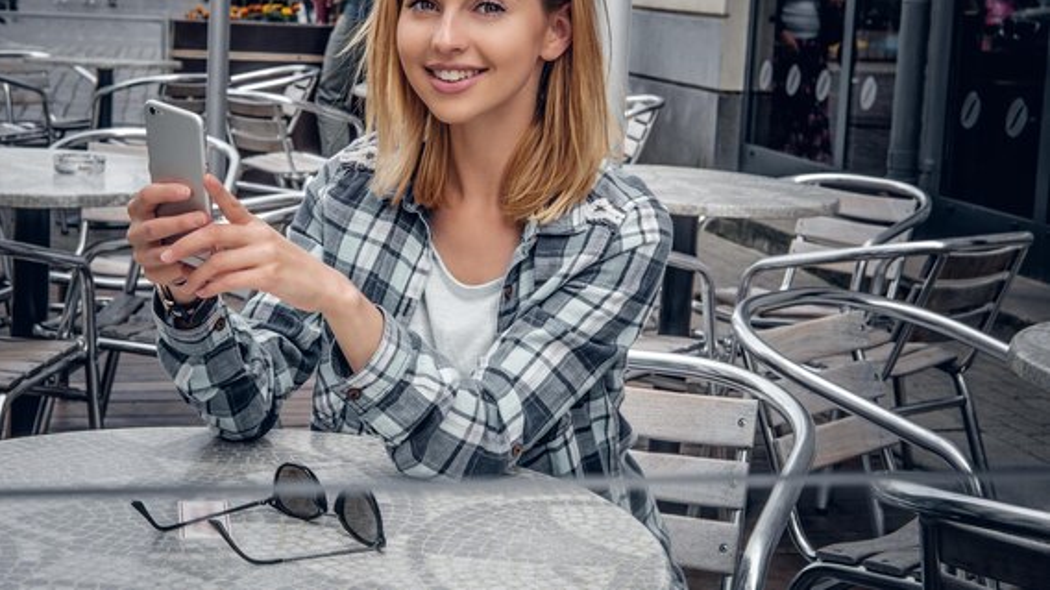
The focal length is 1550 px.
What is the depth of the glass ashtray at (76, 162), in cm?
399.0
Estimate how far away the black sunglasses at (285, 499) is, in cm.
141.2
